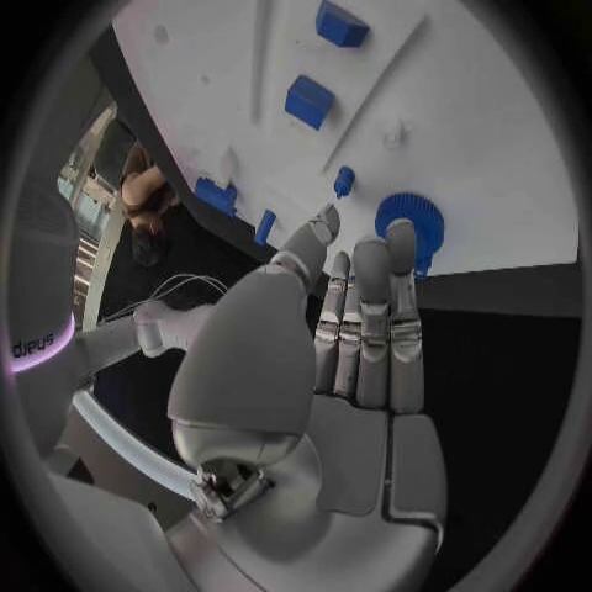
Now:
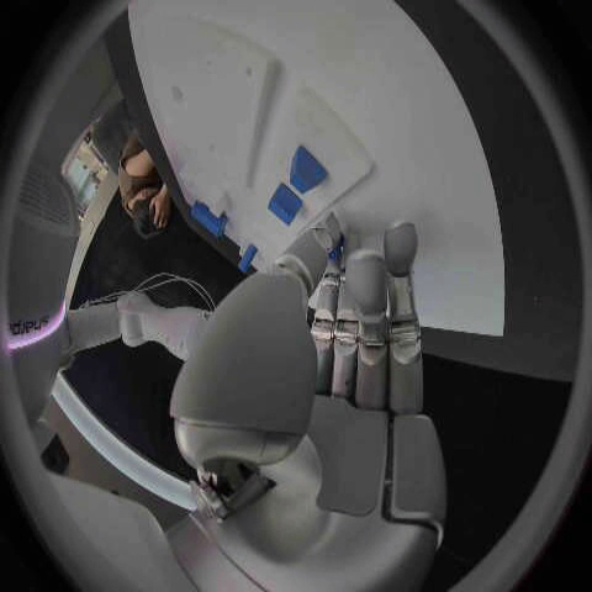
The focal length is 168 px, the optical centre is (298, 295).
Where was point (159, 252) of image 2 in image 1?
[173, 254]
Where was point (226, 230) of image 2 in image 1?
[236, 204]
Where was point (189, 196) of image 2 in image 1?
[190, 176]
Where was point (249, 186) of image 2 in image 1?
[258, 119]
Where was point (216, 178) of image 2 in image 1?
[215, 125]
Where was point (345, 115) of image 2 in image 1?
out of view
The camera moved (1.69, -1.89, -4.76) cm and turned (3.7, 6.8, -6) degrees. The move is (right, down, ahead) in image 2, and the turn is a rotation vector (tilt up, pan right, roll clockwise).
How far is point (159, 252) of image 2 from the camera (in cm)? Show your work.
Match in image 1: (173, 254)
Lens distortion: too large to triangulate
Depth ≈ 83.6 cm
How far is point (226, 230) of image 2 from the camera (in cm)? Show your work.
Match in image 1: (236, 204)
Lens distortion: too large to triangulate
Depth ≈ 31.1 cm
